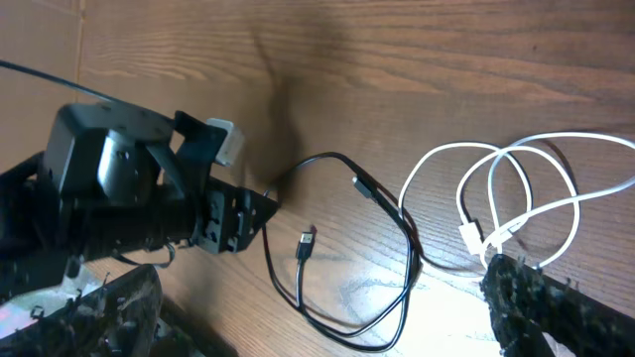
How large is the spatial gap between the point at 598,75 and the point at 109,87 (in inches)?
31.02

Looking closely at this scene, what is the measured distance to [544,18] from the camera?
246mm

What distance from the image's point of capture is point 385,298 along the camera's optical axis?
1.056 ft

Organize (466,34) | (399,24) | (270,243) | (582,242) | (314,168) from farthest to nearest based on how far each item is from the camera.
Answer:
(270,243) → (314,168) → (399,24) → (466,34) → (582,242)

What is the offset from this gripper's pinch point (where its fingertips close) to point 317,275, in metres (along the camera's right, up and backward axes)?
(0.004, -0.078, -0.274)

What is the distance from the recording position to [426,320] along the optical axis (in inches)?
11.75

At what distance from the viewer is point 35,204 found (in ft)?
0.772

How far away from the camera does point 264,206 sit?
35.4 cm

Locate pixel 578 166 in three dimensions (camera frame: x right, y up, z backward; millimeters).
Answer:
(194, 8, -234)

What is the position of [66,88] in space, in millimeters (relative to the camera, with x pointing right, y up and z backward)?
(-591, 210, -761)

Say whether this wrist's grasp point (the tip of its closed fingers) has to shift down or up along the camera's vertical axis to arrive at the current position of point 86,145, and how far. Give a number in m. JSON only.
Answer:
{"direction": "up", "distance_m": 0.055}

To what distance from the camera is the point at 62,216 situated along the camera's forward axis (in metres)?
0.212

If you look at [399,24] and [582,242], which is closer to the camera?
[582,242]

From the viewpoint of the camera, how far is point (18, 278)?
19.7cm

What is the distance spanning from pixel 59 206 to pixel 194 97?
326mm

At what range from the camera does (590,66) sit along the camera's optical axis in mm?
230

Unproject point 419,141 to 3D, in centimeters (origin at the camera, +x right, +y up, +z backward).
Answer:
(9.8, 3.3, -30.2)

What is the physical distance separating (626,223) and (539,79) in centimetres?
11.8

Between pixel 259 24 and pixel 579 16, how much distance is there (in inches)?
13.29

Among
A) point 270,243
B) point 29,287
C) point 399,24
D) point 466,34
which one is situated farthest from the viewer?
point 270,243

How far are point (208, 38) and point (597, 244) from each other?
513 millimetres

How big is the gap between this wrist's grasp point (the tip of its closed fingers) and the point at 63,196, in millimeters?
204

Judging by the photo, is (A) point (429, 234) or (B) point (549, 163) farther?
(A) point (429, 234)

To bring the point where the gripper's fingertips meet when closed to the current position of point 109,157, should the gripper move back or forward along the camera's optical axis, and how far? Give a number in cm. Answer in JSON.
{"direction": "forward", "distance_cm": 11.9}

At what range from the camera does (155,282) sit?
0.296ft

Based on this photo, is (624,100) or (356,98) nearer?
(624,100)

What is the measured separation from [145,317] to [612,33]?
32.1 centimetres
